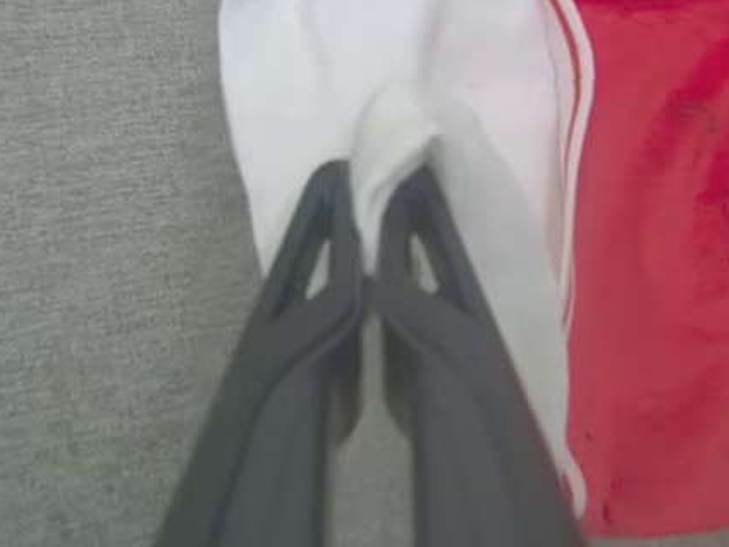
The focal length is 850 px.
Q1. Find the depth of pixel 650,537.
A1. Depth: 20.7 cm.

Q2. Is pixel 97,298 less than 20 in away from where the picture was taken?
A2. Yes.

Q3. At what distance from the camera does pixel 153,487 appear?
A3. It's 17.5 cm away.

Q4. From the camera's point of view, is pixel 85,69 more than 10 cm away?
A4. Yes.

